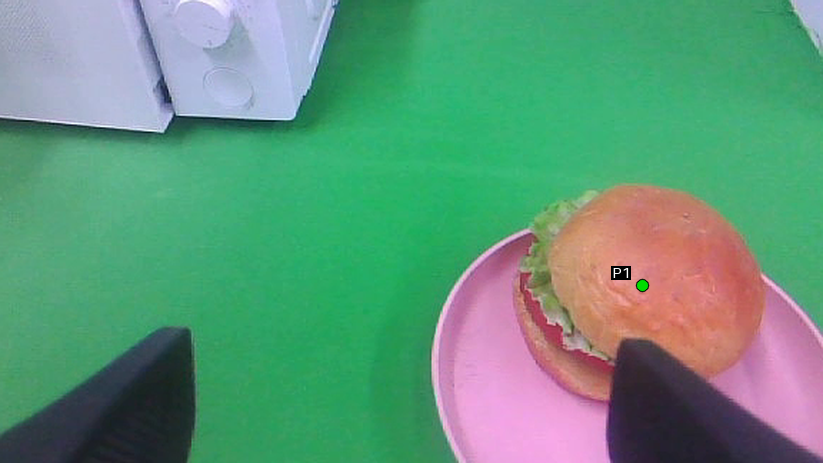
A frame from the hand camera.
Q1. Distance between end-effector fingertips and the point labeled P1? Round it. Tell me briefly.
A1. Approximately 24 centimetres.

